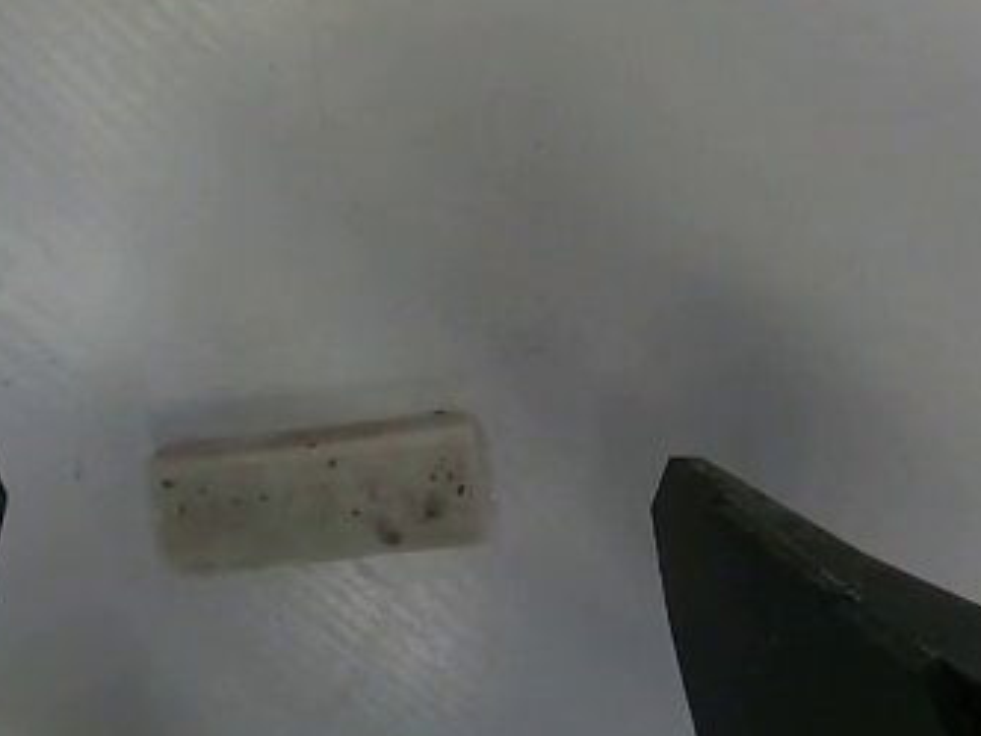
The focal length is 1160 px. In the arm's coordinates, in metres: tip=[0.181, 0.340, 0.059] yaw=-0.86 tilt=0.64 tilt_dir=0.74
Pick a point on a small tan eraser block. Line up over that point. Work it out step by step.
Small tan eraser block: pixel (370, 489)
Where the gripper would land: (339, 387)
Offset right in the picture ~ 0.005 m
Offset up in the picture ~ -0.014 m
Picture right, in the arm's axes = (cos(yaw), sin(yaw)) = (cos(-0.86), sin(-0.86)) = (0.652, -0.758)
Picture up, in the arm's axes = (-sin(yaw), cos(yaw)) = (0.758, 0.652)
Move = offset right * picture right + offset up * picture up = 0.005 * (0.652, -0.758) + (-0.014) * (0.758, 0.652) = (-0.007, -0.013) m
Target = tip + move = (0.181, 0.340) + (-0.007, -0.013) = (0.174, 0.327) m
Length of the move = sqrt((-0.007)**2 + (-0.013)**2) = 0.015 m
Already lined up (within 0.02 m)? 0.015 < 0.02, so yes
